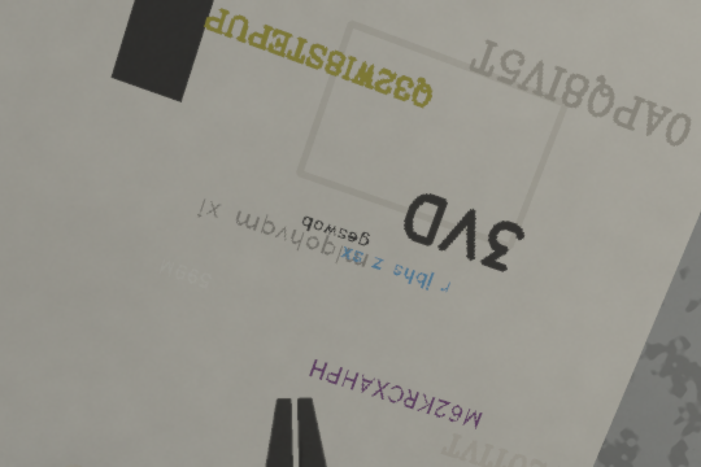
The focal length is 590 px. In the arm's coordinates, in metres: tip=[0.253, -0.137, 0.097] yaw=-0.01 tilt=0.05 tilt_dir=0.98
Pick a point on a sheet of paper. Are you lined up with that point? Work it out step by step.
Sheet of paper: pixel (281, 225)
Spot straight below the gripper: (288, 346)
Gap right in the picture ≈ -0.001 m
Gap up in the picture ≈ 0.029 m
Picture right, in the arm's axes = (cos(yaw), sin(yaw)) = (cos(-0.01), sin(-0.01)) = (1.000, -0.010)
Picture up, in the arm's axes = (-sin(yaw), cos(yaw)) = (0.010, 1.000)
Move = gap right · picture right + gap up · picture up = -0.001 · (1.000, -0.010) + 0.029 · (0.010, 1.000) = (-0.001, 0.029) m
New position = tip + move = (0.253, -0.137) + (-0.001, 0.029) = (0.252, -0.108) m
Length of the move = √((-0.001)² + 0.029²) = 0.029 m
Lined up (within 0.02 m)? 0.029 ≥ 0.02, so no
